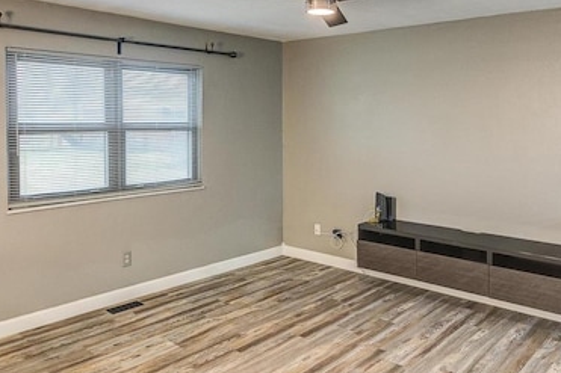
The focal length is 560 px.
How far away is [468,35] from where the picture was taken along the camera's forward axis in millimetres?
4721

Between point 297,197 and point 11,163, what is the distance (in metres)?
2.99

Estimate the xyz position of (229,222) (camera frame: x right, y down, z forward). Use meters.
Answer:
(-0.52, 0.37, 5.61)

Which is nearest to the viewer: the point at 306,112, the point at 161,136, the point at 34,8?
the point at 34,8

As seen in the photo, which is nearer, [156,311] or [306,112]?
[156,311]

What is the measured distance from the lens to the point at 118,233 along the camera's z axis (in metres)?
4.65

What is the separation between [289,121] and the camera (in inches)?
240

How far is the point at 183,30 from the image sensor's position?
5052 millimetres

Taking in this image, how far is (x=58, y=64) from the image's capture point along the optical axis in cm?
424

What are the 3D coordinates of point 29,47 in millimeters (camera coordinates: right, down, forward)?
(-1777, -976, 4030)

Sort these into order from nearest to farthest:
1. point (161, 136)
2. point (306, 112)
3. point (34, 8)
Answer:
point (34, 8)
point (161, 136)
point (306, 112)

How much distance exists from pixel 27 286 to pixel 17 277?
0.11 metres

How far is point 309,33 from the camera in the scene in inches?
216

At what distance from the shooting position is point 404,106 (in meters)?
5.19

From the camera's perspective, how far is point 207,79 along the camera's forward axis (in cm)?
532

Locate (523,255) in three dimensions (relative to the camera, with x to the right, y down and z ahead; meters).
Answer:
(1.81, 0.52, 4.14)

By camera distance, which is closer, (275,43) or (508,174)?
(508,174)

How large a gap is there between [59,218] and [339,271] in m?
2.73

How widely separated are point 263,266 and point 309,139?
4.67 feet

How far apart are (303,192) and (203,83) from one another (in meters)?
1.60

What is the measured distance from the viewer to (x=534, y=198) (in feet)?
14.5

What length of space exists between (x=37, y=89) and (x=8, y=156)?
536 millimetres

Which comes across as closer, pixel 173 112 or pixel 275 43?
pixel 173 112
